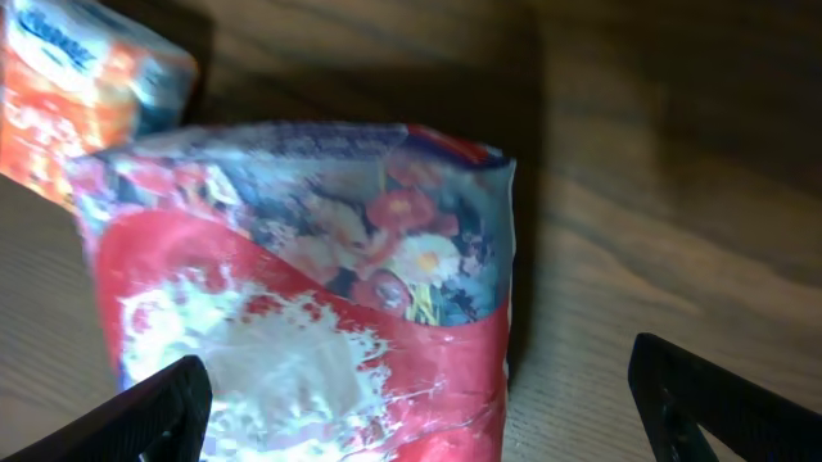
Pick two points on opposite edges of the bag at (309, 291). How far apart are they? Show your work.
Physical size ≈ 11.5 cm
Endpoints: (96, 291), (509, 291)
Apparent size = 509 − 96 = 413 px
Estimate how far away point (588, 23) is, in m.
0.121
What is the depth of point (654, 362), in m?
0.081
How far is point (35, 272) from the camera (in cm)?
21.2
